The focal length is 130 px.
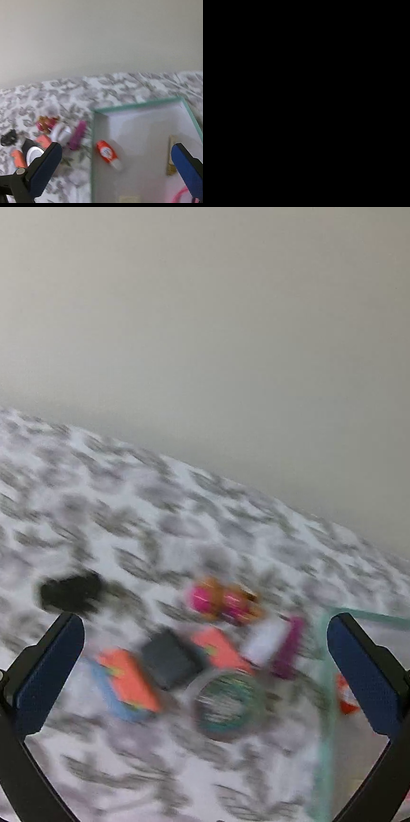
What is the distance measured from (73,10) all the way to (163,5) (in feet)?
0.96

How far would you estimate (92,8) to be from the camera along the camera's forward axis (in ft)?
1.15

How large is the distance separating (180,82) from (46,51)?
516 mm

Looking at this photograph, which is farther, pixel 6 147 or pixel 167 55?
pixel 167 55

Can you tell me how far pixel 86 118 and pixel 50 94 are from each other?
0.688ft

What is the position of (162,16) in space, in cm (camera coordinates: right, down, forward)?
(18.5, -27.2, 32.2)

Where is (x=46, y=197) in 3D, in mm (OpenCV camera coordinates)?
(-124, 203, 209)

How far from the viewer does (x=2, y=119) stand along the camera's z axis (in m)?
0.44

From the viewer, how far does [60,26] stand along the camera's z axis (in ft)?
1.33

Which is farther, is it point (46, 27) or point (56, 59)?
point (56, 59)

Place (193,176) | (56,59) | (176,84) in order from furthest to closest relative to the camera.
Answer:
1. (56,59)
2. (176,84)
3. (193,176)

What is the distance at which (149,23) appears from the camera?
13.72 inches

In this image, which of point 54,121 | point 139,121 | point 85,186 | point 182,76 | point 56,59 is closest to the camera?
point 85,186

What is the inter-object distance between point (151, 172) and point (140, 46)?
379mm

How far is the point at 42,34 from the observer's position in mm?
434

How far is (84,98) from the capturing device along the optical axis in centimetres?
40.8

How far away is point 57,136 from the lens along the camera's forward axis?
0.28 metres

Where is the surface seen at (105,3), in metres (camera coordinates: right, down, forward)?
(0.003, -0.310, 0.332)

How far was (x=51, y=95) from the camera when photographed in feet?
1.52

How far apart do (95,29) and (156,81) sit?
268 mm

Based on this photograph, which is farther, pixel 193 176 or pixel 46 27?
pixel 46 27

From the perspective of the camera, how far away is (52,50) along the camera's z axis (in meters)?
0.47

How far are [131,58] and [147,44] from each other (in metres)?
0.08
